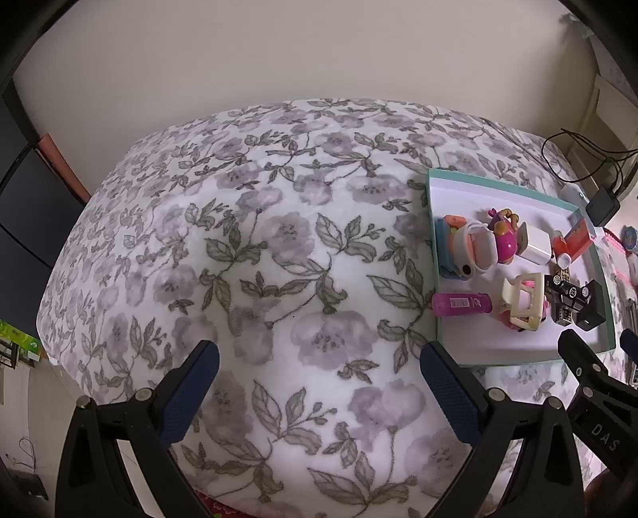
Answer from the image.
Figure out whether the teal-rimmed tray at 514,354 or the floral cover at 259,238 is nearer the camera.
The teal-rimmed tray.
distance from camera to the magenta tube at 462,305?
18.4 centimeters.
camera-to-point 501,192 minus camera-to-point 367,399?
6.6 centimeters.
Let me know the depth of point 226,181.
34.9 centimeters.
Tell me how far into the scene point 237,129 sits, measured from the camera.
43.8 centimeters.
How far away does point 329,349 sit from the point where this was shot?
21.9 centimeters.
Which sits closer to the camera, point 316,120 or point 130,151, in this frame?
Point 316,120.
